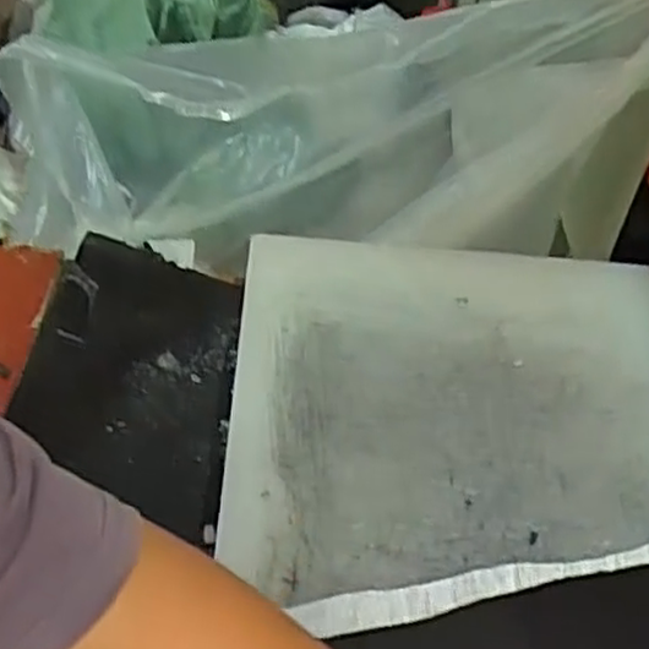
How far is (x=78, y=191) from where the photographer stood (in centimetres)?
74.3

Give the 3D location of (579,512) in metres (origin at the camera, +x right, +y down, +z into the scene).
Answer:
(0.146, 0.108, 0.487)

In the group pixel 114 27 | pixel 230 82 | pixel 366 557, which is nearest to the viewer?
pixel 366 557

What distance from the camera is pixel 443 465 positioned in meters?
0.504

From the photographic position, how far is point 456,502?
1.589ft

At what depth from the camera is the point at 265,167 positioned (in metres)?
0.816

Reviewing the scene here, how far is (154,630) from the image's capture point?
28.2 centimetres

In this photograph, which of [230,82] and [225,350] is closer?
[225,350]

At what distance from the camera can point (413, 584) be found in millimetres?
441

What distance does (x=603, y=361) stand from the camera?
0.578 m

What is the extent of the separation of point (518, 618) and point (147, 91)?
1.454ft

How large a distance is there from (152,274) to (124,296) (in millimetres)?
27

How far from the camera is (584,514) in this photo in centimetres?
48.6

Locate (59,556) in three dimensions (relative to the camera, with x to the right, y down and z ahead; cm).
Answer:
(-8.6, 7.6, 28.2)

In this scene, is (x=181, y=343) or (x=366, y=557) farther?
(x=181, y=343)

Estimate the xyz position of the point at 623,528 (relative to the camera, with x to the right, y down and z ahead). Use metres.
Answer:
(0.169, 0.115, 0.479)

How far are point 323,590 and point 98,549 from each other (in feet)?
0.578

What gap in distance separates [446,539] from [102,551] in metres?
0.231

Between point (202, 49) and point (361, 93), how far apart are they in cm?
12.8

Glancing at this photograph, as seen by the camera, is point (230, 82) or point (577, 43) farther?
point (230, 82)

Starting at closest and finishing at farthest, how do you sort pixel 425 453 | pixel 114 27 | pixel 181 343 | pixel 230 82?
pixel 425 453
pixel 181 343
pixel 230 82
pixel 114 27

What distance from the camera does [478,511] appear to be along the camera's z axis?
479 millimetres

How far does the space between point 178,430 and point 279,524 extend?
0.113 m
